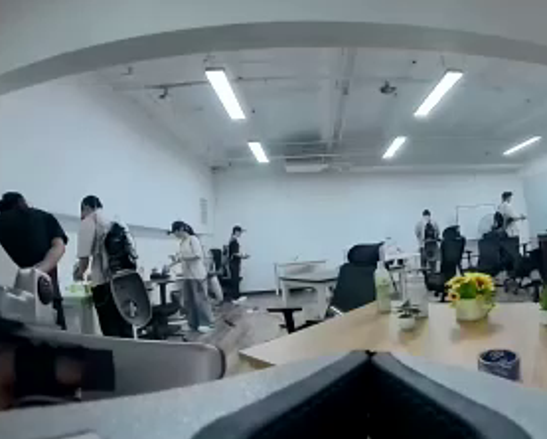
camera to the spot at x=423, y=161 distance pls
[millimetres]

5054 millimetres from the camera.

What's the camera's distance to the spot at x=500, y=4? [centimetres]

That's 117.9 centimetres.

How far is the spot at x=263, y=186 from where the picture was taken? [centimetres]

It's about 571.0 centimetres away.

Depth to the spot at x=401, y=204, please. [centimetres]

The camera is 512.6 centimetres from the spot at x=401, y=204.

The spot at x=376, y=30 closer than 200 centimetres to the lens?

yes

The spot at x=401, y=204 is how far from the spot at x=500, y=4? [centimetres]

~422.3 centimetres

